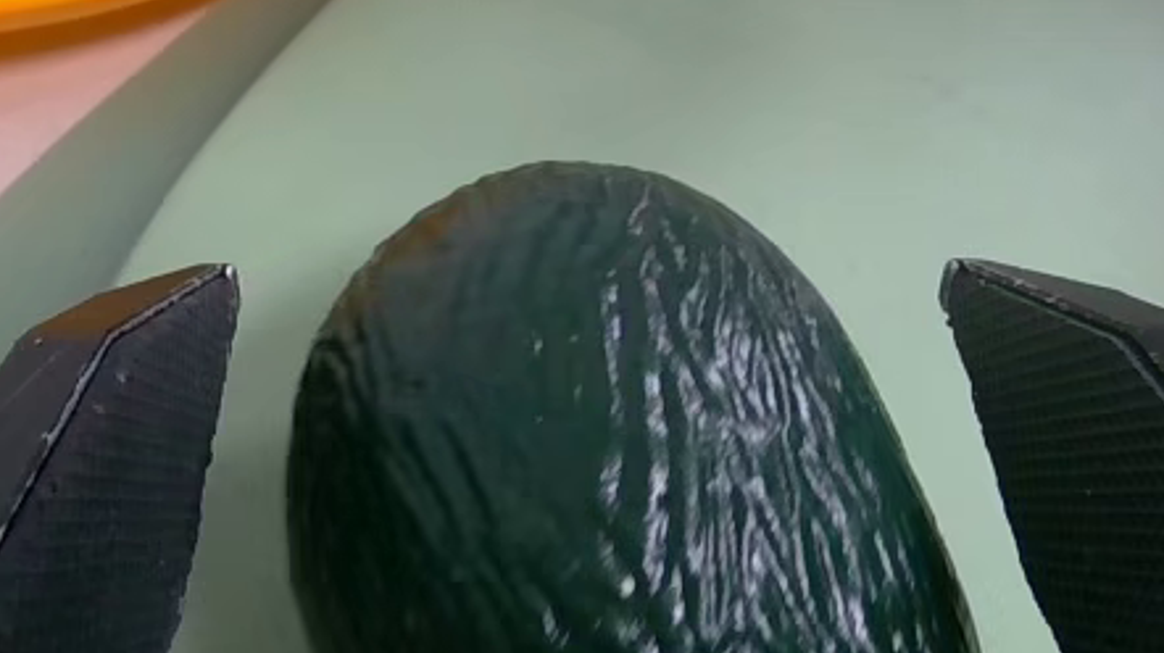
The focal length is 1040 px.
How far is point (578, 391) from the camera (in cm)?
8.4
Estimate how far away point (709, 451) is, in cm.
8.2
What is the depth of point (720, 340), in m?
0.088
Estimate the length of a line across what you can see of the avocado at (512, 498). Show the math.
Actual span ~ 5.6 cm
Endpoints: (285, 498), (923, 498)
Span in the image = 923 - 285 = 638 px
